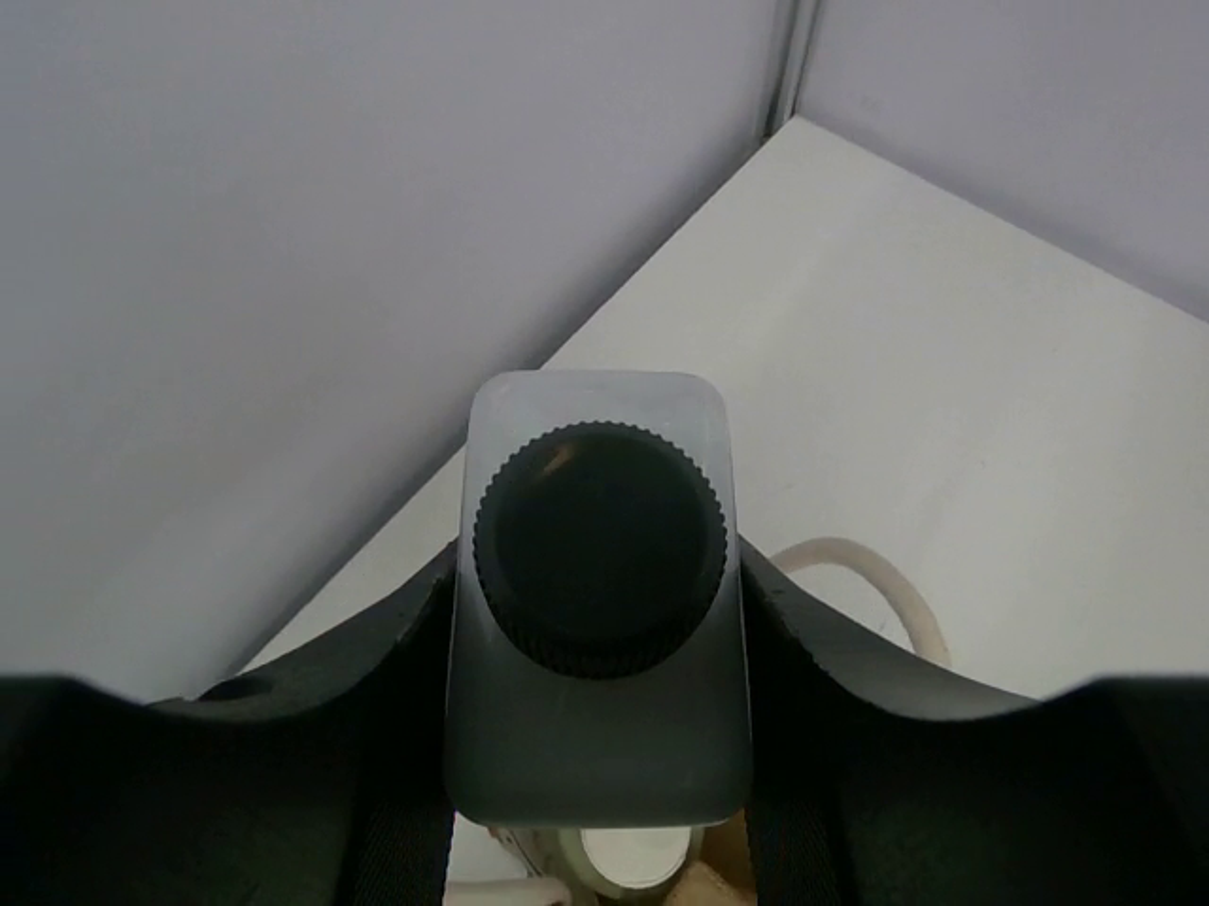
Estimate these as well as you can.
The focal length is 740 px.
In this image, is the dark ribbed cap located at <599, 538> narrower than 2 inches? Yes
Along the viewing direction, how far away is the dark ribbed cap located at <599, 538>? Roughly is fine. 4 inches
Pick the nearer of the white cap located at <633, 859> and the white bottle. The white bottle
